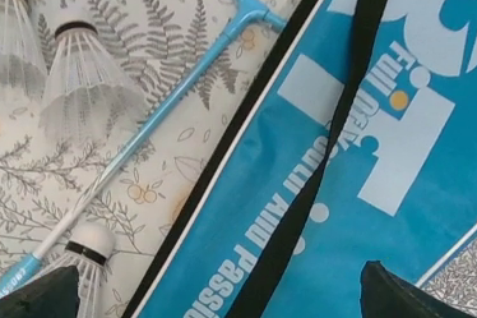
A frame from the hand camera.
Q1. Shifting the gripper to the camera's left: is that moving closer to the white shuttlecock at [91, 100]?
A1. Yes.

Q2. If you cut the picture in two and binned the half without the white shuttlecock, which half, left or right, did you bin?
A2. Right.

